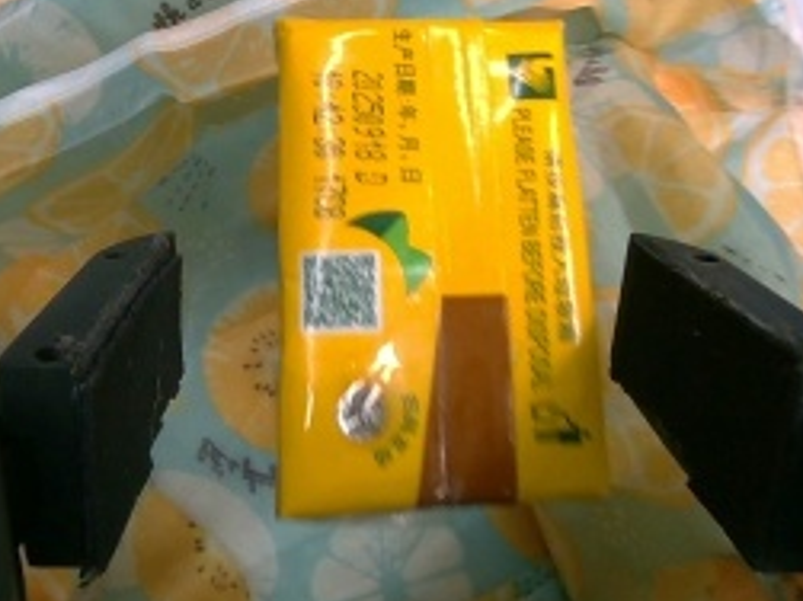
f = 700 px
Could you tell me whether the yellow juice carton would fit into a gap 0.016 metres wide?
Nope.

longest dimension the yellow juice carton
Give it in m. Use a full sentence.
The longest visible dimension of the yellow juice carton is 0.060 metres.

what depth is the yellow juice carton at
Give it in m. Use a full sentence.
The camera sees the yellow juice carton at a depth of 0.082 metres.

